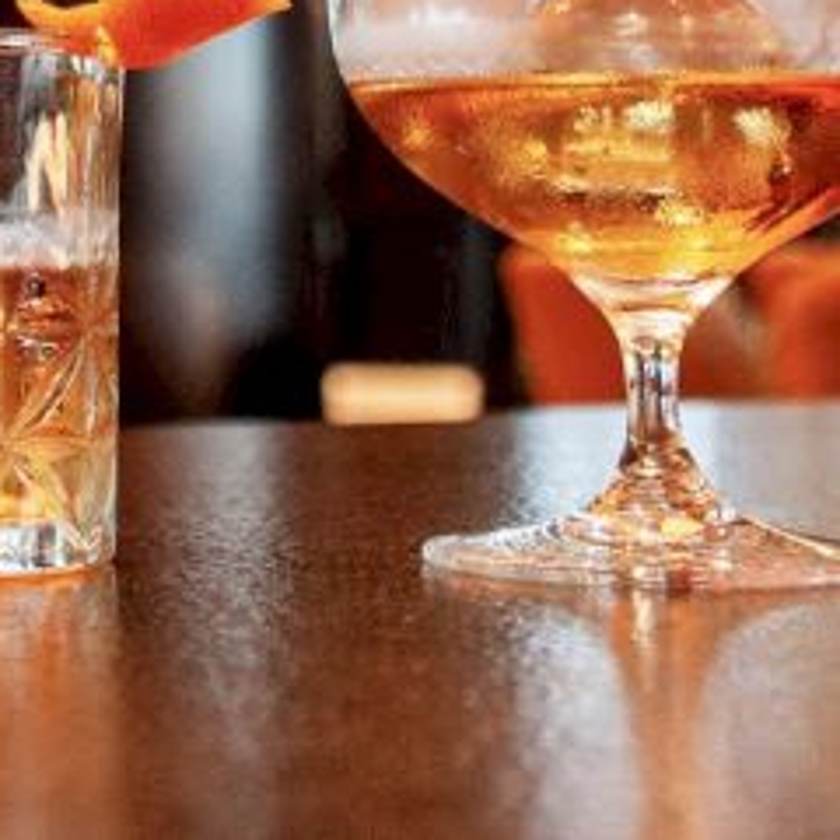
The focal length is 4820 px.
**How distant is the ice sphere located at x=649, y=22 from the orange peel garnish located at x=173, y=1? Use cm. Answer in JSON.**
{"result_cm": 8.6}

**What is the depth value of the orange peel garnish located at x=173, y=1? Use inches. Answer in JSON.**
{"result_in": 34.5}

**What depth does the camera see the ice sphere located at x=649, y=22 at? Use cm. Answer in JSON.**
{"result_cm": 86.1}

